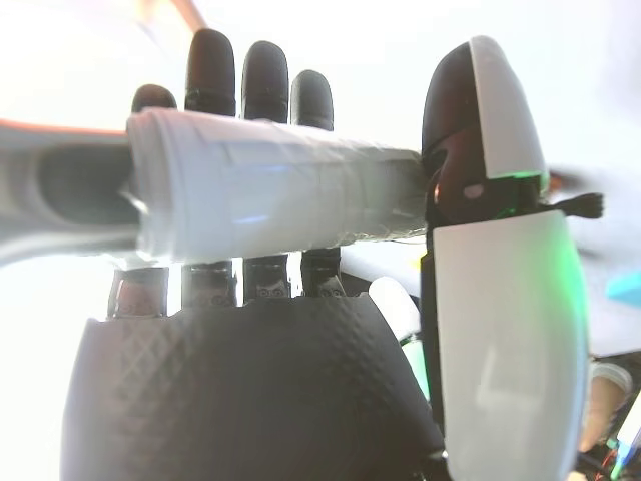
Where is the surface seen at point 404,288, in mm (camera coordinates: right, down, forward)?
(179, 66, 702)

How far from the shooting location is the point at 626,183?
205 millimetres

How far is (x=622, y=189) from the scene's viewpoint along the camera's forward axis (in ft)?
0.692

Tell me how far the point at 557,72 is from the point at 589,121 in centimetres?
4.0

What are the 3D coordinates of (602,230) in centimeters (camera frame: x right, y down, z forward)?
(23.5, -2.3, 25.6)

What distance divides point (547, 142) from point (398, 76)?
0.110 metres

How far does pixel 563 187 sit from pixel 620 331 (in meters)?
0.340

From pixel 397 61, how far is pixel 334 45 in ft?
0.150

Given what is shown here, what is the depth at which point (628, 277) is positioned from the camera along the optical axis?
0.980 feet

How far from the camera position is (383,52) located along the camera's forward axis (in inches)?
7.95

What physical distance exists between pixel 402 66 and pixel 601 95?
0.114 metres

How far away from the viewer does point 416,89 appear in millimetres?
217

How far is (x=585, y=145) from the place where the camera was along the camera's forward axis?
0.194 meters

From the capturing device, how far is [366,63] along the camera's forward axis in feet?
0.709

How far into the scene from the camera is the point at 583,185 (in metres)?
0.224

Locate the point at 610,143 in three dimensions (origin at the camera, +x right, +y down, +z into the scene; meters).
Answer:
(0.177, -0.070, 0.186)

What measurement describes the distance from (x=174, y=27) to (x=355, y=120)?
0.543ft

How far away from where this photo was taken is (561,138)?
19.8 cm
